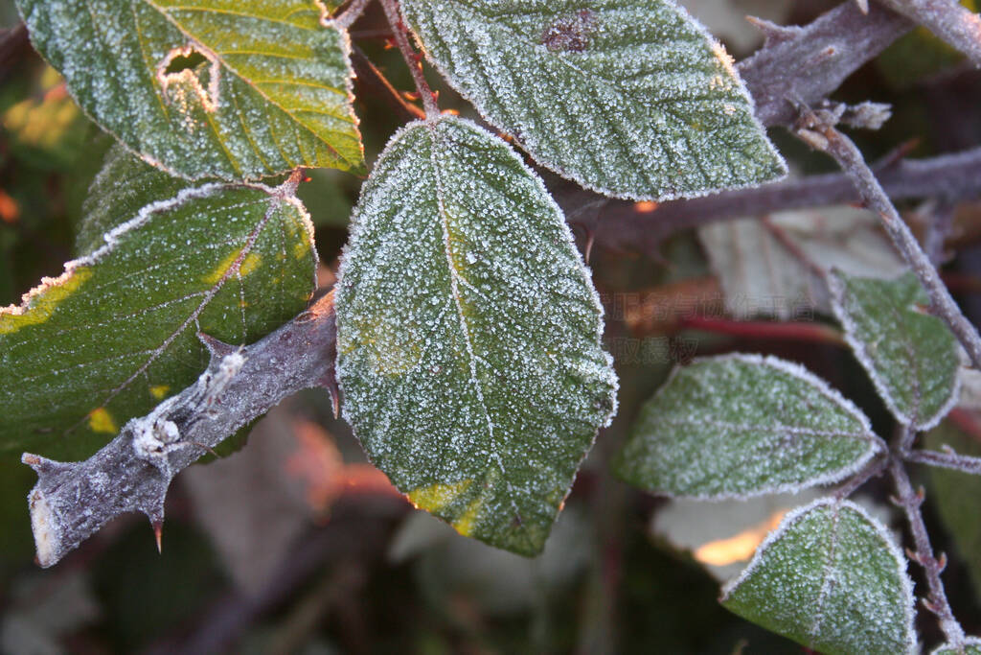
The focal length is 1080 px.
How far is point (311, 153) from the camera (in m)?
0.153
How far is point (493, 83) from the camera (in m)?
0.158
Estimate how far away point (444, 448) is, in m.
0.161
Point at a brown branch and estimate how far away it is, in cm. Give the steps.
Pixel: (178, 433)
Edge pixels: (34, 533), (331, 324)
Apparent size = sqrt((331 - 34)**2 + (533 - 324)**2) = 363 px
Physical size ~ 5.2 cm
Distance from the camera = focal length * physical size / apparent size = 1080 * 5.2 / 363 = 15.5 cm
